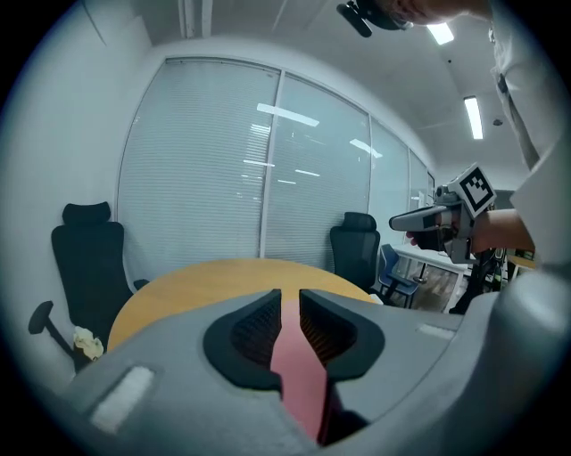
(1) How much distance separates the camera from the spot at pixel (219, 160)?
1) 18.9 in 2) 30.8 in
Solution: 2
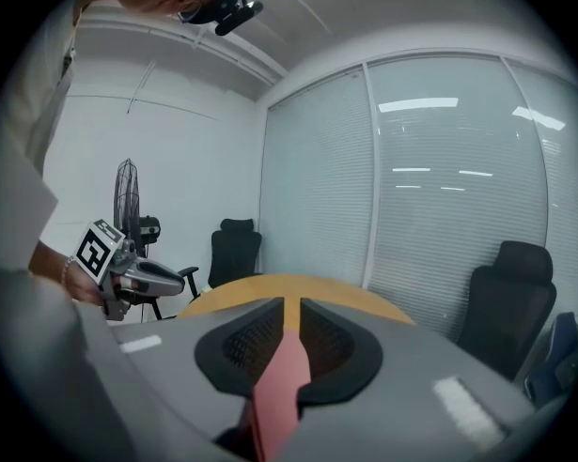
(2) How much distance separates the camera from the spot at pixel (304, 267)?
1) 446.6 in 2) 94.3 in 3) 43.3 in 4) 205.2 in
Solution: 3
